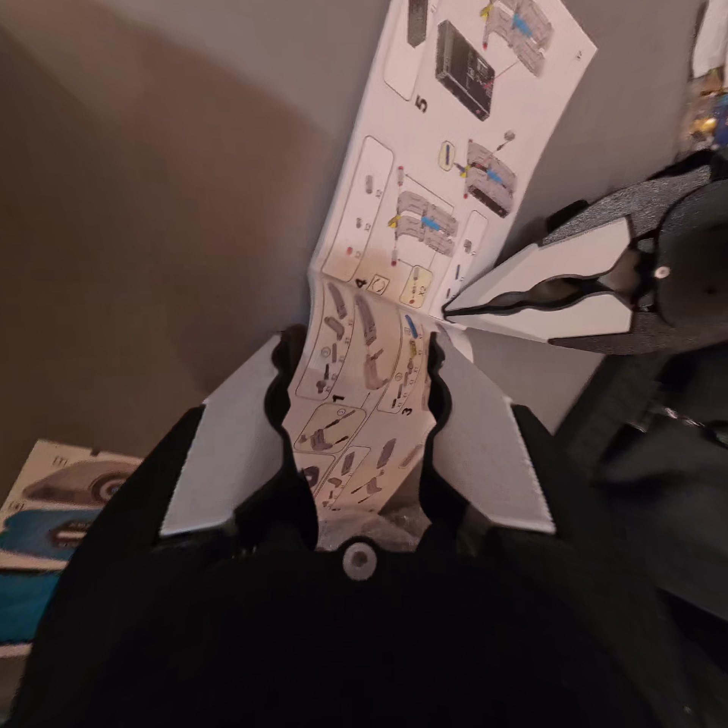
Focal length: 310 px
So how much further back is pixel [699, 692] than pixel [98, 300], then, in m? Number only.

0.164

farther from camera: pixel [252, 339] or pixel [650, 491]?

pixel [650, 491]

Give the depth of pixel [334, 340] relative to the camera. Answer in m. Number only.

0.153

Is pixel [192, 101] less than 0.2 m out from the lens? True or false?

true

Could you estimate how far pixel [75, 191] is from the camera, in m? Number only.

0.117

